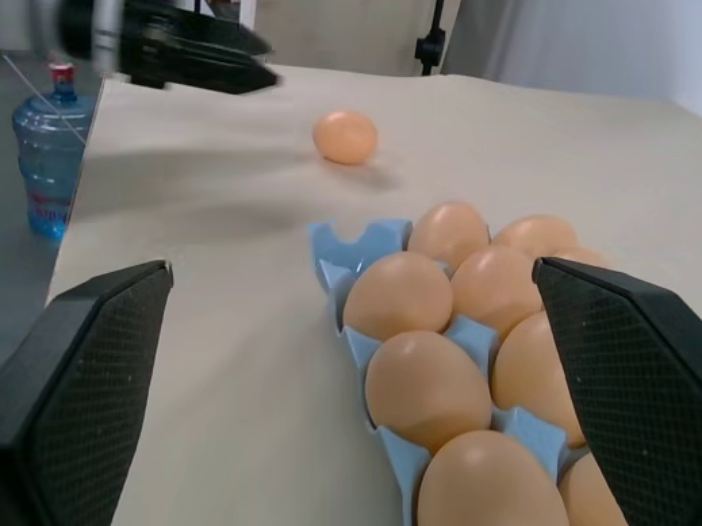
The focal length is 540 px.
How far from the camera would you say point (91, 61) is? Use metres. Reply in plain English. The camera's distance to point (91, 61) comes out to 0.308 metres.
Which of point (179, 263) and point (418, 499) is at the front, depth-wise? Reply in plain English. Between point (179, 263) and point (418, 499), the one more in the foreground is point (418, 499).
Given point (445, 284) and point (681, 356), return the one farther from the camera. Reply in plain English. As for point (445, 284) and point (681, 356), the farther away is point (445, 284).
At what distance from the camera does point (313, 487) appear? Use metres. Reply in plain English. From the viewpoint of this photo, point (313, 487) is 0.188 metres away.
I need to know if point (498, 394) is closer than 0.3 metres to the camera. Yes
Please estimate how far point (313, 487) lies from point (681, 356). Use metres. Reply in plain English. The direct distance between point (313, 487) and point (681, 356) works out to 0.148 metres.
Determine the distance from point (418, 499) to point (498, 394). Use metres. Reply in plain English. The actual distance between point (418, 499) and point (498, 394) is close to 0.059 metres.
